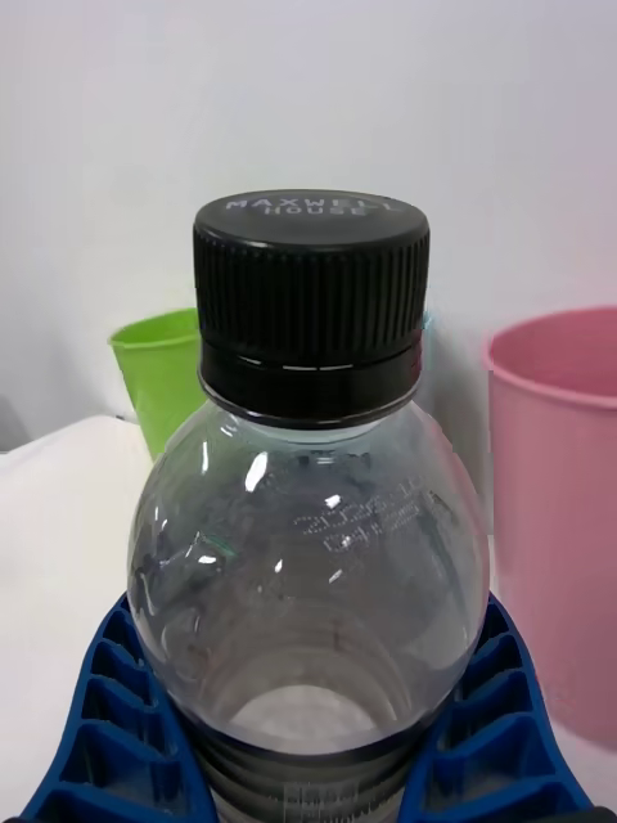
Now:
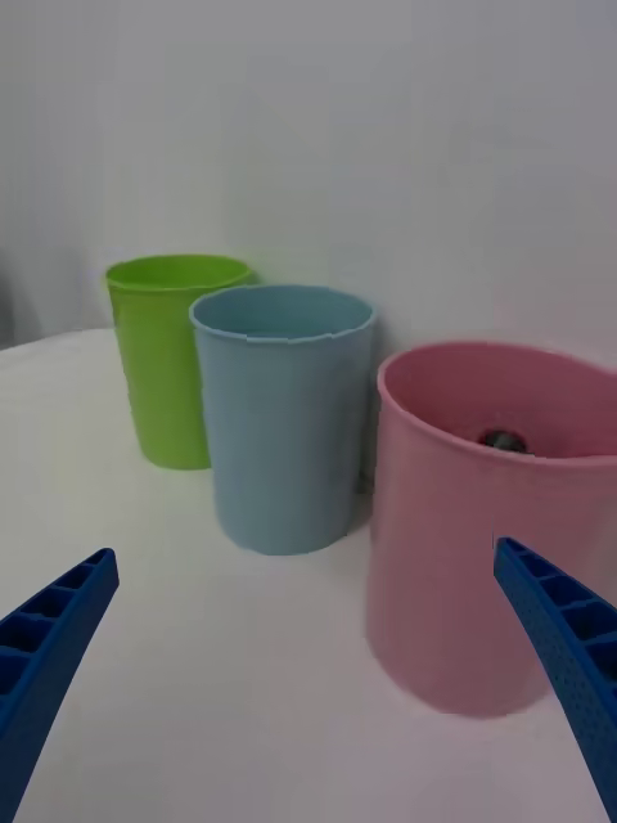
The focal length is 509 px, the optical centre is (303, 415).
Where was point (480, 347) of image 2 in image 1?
[563, 318]
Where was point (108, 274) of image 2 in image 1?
[111, 339]
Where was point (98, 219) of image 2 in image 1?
[76, 300]
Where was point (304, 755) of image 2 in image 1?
out of view
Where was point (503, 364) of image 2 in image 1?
[592, 330]
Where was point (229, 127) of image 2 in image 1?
[212, 167]
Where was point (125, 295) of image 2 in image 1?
[137, 354]
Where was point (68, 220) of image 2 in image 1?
[43, 309]
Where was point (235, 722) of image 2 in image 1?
out of view
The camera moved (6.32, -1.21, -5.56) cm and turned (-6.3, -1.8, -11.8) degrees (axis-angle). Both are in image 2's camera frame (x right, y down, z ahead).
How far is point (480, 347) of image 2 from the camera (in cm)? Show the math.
Match in image 1: (563, 318)
Lens distortion: small
Corrected for the turn = (563, 318) rotated by (6.3, 1.8, 11.8) degrees = (610, 317)
Disparity in x = 610 - 480 = 130 px
Pixels from centre = 610 - 303 = 307 px
Depth = (focal length * move right - pixels from centre * move ahead) / disparity = (509 * 6.32 - 307 * (-5.56)) / 130 = (3216.88 - (-1706.92)) / 130 = 4923.8 / 130 = 37.9 cm
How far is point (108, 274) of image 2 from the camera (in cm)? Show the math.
Match in image 1: (111, 339)
Lens distortion: small
Corrected for the turn = (111, 339) rotated by (6.3, 1.8, 11.8) degrees = (150, 245)
Disparity in x = 150 - 108 = 42 px
Pixels from centre = 150 - 303 = -153 px
Depth = (focal length * move right - pixels from centre * move ahead) / disparity = (509 * 6.32 - (-153) * (-5.56)) / 42 = (3216.88 - 850.68) / 42 = 2366.2 / 42 = 56.3 cm
